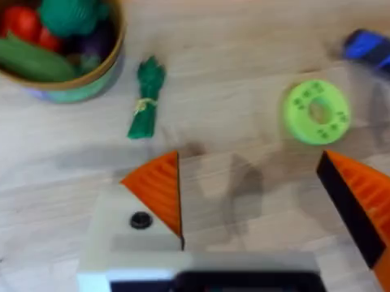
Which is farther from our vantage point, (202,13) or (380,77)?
(380,77)

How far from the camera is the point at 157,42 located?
15.10 inches

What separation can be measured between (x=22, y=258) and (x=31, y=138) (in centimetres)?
13.2

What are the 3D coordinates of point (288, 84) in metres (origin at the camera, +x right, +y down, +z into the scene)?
(0.129, -0.085, 0.416)

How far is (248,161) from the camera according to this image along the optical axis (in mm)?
387

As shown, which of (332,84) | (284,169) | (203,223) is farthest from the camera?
(332,84)

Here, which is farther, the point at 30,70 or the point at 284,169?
the point at 284,169

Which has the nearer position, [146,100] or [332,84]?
[146,100]

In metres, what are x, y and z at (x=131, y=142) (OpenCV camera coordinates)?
(-0.078, -0.004, 0.356)

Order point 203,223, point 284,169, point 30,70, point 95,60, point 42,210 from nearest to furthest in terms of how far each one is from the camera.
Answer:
point 30,70
point 95,60
point 42,210
point 203,223
point 284,169

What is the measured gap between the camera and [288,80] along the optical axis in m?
0.417

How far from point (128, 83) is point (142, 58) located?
3.8 centimetres

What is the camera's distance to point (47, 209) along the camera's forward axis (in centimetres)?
32.6

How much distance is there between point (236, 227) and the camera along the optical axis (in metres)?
0.372

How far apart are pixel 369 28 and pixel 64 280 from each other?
54.3 cm

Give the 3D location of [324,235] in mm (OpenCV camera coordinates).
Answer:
(170, 118, 397)

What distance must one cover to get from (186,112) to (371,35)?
27.6 centimetres

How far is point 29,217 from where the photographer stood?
321 millimetres

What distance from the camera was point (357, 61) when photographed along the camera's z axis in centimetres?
44.7

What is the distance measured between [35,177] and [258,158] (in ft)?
0.893

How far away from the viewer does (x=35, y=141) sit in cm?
33.2

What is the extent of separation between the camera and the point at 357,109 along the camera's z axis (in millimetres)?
435

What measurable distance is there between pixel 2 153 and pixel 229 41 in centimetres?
31.3
